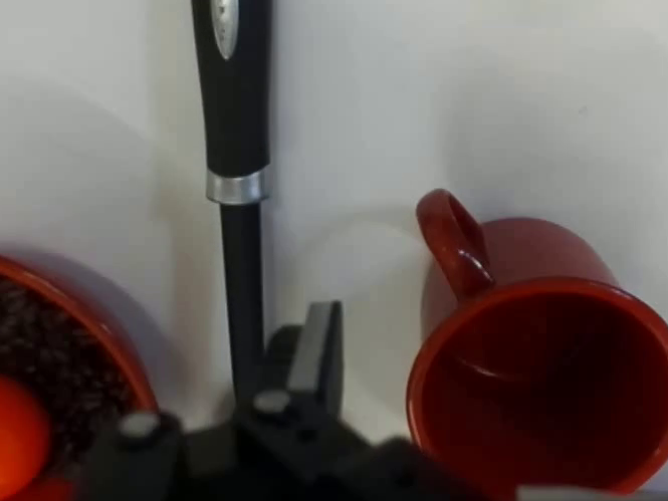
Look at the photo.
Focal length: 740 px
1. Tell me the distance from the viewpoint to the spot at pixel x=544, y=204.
304 mm.
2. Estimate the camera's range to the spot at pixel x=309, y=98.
303 mm.
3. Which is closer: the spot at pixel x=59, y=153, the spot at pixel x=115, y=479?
The spot at pixel x=115, y=479.
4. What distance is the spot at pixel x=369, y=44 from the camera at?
293 mm.
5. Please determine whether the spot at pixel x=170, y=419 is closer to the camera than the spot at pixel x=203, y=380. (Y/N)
Y.
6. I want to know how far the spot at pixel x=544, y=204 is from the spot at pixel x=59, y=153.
206 mm.
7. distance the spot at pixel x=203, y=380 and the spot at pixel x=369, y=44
173 mm.
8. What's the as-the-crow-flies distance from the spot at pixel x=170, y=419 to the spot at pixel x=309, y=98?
210 mm.
